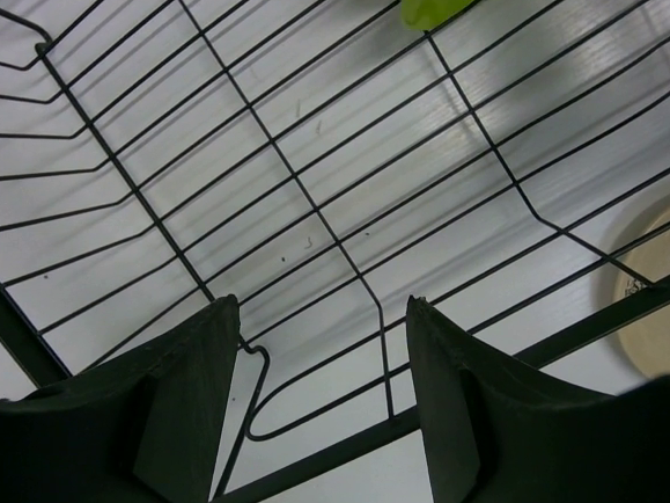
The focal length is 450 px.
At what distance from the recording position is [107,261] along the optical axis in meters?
0.348

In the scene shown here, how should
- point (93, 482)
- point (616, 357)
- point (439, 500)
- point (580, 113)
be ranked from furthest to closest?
point (616, 357)
point (580, 113)
point (439, 500)
point (93, 482)

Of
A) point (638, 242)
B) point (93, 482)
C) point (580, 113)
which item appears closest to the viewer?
point (93, 482)

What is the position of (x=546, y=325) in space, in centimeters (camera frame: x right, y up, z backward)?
(15.2, -5.3, -32.1)

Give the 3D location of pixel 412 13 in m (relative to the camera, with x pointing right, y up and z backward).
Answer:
(0.043, 0.131, -0.247)

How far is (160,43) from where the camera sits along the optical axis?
12.17 inches

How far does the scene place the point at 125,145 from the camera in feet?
1.067

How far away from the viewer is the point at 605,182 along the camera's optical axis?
297 mm

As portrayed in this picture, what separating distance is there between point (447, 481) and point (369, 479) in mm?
301

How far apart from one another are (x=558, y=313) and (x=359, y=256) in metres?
0.147

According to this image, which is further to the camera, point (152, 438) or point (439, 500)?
point (439, 500)

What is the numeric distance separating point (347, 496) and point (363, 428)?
0.065 meters

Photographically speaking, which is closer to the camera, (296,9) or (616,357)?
(296,9)

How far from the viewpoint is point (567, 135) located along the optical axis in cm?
29.3

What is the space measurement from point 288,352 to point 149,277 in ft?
0.396

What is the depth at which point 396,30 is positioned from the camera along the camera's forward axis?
291mm

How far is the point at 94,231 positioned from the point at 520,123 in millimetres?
316

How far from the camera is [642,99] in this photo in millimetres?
284

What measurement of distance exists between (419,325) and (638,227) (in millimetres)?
251

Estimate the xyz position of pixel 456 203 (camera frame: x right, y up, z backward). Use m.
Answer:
(0.084, 0.033, -0.310)

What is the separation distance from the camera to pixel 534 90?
11.39 inches

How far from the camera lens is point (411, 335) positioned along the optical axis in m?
0.138

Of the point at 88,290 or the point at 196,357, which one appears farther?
the point at 88,290
